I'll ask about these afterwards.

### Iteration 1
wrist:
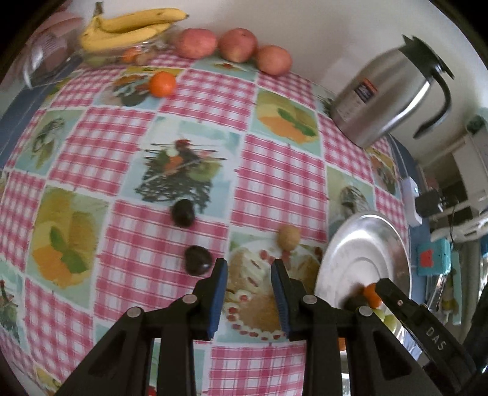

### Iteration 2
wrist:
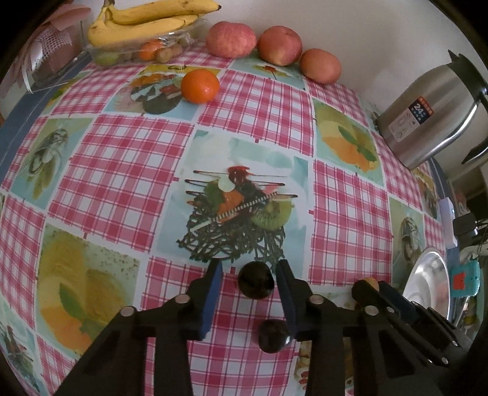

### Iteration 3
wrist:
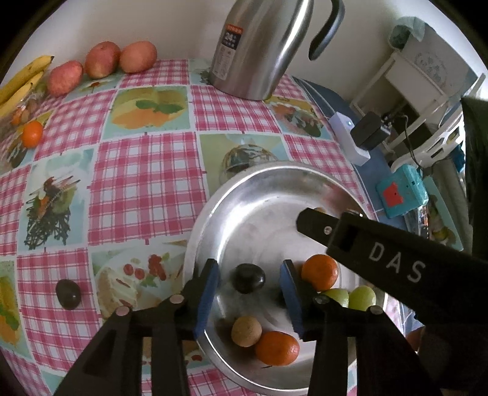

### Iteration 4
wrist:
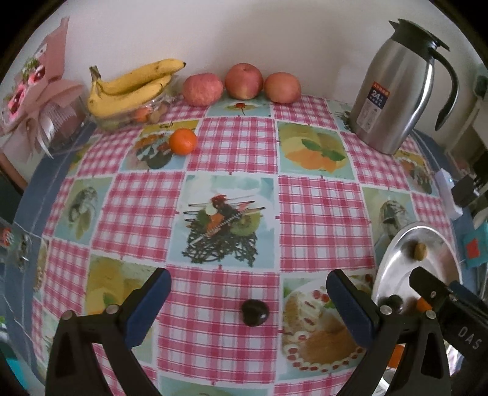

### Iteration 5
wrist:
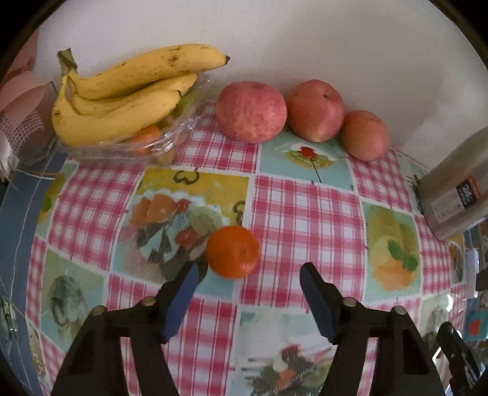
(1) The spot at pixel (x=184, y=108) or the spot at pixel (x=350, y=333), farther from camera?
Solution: The spot at pixel (x=184, y=108)
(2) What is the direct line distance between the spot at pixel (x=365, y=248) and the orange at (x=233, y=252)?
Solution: Approx. 143 mm
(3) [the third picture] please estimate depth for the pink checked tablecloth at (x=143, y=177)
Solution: Approx. 165 mm
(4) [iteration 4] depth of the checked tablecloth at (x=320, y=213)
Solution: Approx. 217 mm
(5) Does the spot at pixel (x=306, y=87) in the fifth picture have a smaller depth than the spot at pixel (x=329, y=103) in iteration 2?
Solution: Yes
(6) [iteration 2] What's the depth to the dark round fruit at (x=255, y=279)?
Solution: Approx. 113 mm
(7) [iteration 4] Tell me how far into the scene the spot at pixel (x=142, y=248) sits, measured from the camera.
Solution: Approx. 193 mm
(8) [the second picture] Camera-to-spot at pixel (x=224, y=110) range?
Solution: Approx. 175 mm
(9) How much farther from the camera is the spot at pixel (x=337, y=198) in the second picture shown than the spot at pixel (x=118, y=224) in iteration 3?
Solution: 32 mm
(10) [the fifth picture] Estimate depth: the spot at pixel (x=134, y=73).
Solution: Approx. 121 mm
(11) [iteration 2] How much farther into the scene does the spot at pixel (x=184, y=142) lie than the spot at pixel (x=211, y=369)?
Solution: Approx. 51 mm
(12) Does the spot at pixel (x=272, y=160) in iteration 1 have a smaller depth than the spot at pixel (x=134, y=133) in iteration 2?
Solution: No
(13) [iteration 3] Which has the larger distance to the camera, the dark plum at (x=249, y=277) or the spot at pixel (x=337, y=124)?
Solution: The spot at pixel (x=337, y=124)
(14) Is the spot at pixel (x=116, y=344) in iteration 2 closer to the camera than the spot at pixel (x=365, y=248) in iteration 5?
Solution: Yes
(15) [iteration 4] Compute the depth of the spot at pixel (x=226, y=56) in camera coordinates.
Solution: Approx. 281 mm
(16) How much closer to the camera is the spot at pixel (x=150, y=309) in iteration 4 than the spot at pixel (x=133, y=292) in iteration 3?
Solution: 50 mm
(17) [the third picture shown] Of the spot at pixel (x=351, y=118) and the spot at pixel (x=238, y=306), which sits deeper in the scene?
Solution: The spot at pixel (x=351, y=118)
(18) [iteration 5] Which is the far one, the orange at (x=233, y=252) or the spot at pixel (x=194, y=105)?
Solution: The spot at pixel (x=194, y=105)
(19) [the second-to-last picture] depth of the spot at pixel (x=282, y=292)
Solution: Approx. 177 mm
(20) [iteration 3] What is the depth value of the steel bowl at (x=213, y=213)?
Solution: Approx. 142 mm
